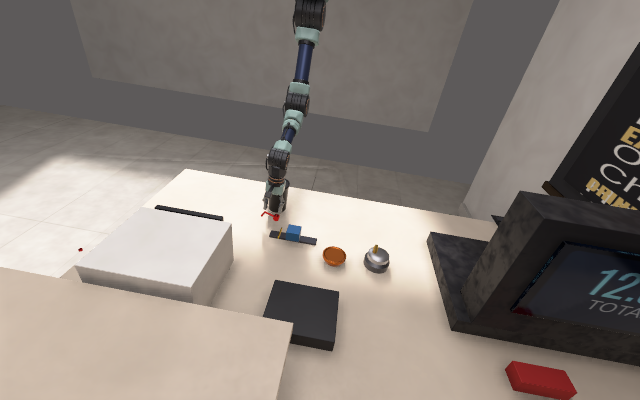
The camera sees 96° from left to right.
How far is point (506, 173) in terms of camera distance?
2.460m

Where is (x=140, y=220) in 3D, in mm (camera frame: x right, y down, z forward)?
(-583, 67, 938)

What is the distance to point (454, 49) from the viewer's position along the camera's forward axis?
4.655m

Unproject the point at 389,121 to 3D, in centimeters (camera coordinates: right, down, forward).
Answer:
(129.9, -146.7, 540.0)

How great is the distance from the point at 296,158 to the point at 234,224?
2630 millimetres

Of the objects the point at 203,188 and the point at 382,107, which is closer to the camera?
the point at 203,188

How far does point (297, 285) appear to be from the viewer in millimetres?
961

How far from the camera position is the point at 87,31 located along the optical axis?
5.221 meters

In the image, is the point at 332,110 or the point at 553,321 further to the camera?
the point at 332,110

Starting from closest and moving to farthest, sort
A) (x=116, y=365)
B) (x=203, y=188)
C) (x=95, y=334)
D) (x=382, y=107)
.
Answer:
(x=116, y=365)
(x=95, y=334)
(x=203, y=188)
(x=382, y=107)

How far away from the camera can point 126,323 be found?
682 mm

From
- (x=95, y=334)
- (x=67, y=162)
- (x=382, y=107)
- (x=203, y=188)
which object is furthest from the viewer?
(x=382, y=107)

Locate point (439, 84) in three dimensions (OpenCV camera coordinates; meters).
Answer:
(2.050, -1.982, 4.957)

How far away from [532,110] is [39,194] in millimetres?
4212

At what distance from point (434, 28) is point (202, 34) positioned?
386.7 centimetres

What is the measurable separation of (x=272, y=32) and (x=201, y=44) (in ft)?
4.318

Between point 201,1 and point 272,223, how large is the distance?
5121 millimetres

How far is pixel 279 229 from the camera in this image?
1.264 metres

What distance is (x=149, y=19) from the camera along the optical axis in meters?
4.986

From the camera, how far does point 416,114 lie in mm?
5271

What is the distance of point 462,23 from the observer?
4459 millimetres

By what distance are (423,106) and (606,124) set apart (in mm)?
3897

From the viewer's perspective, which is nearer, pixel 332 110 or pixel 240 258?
pixel 240 258
